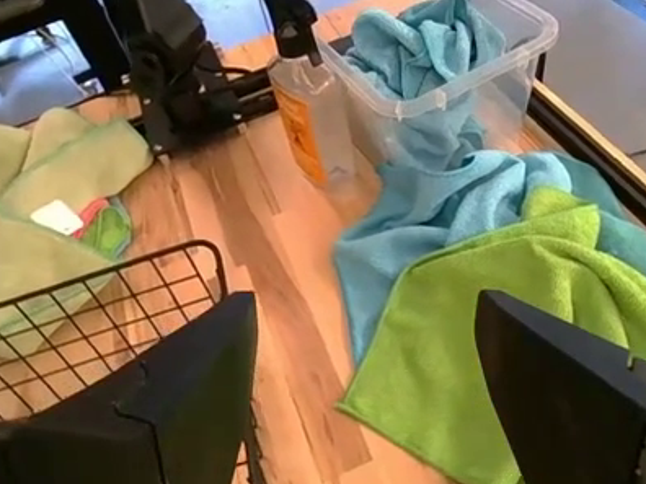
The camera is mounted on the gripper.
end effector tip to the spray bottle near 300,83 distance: 41.6 cm
